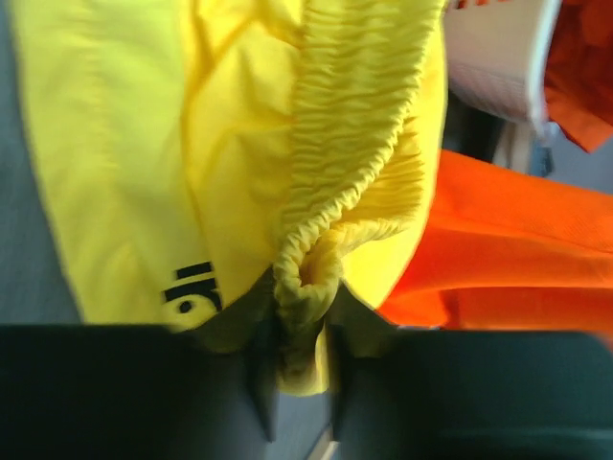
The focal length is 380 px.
does the spot at pixel <116, 35> sit further than 21 centimetres away from the lens
(Y/N)

N.

Compute the depth of the spot at pixel <568, 277> in camera coordinates. Report lengths in cm.

I'd say 26.0 centimetres.

For this image, is the spot at pixel <586, 299> less than 10 centimetres away from the camera? (Y/N)

N.

What's the camera's distance to the spot at pixel <188, 145>? Report lengths in cm.

Looks like 14.5 centimetres.

Could you figure out which of the spot at pixel <253, 349> and the spot at pixel <210, 44> is farther away?

The spot at pixel <210, 44>, I'd say.

